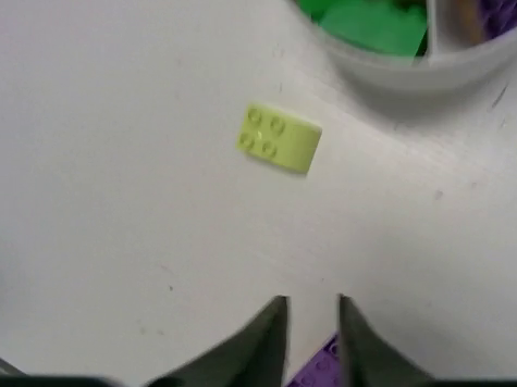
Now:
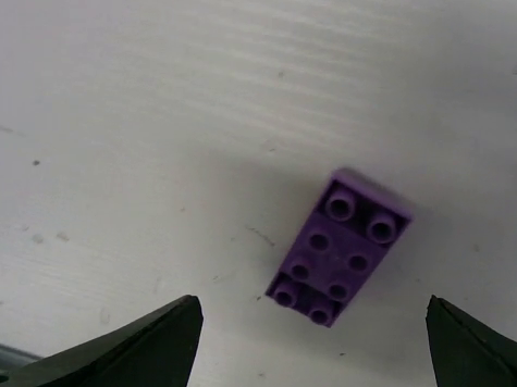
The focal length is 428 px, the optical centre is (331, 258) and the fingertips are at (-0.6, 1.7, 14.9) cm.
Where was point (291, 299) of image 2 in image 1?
out of view
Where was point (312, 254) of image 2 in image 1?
[315, 373]
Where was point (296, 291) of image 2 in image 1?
out of view
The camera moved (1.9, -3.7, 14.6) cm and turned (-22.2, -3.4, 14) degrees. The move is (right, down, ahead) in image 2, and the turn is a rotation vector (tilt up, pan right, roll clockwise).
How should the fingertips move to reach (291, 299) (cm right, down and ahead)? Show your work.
Match in image 1: out of view, so can't triangulate
Depth ~ 17.1 cm
Right of the camera = (x - centre x) * depth / focal length = (291 - 331) * 17.1 / 428 = -1.6 cm
Down from the camera = (y - centre y) * depth / focal length = (299 - 258) * 17.1 / 428 = 1.6 cm
Offset = (right, down, depth) - fingertips = (-1.6, 1.6, 17.1) - (-0.6, 1.7, 14.9) = (-1.0, -0.1, 2.2) cm
Between the fingers? maybe
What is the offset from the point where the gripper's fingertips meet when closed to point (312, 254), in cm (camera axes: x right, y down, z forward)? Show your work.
Match in image 1: (315, 373)
Lens distortion: small
With the camera's turn undone = (315, 373) rotated by (22.2, 3.4, -14) degrees = (348, 203)
Disparity in y = 203 - 254 = -51 px
Pixels from centre = 203 - 258 = -55 px
Depth = (focal length * move down - pixels from centre * move ahead) / disparity = (428 * (-3.7) - (-55) * 14.6) / (-51) = (-1583.6 - (-803)) / (-51) = -780.6 / (-51) = 15.3 cm
Right of the camera = (x - centre x) * depth / focal length = (312 - 331) * 15.3 / 428 = -0.7 cm
Down from the camera = (y - centre y) * depth / focal length = (254 - 258) * 15.3 / 428 = -0.1 cm
Offset = (right, down, depth) - fingertips = (-0.7, -0.1, 15.3) - (-0.6, 1.7, 14.9) = (-0.1, -1.8, 0.4) cm
Between the fingers? no
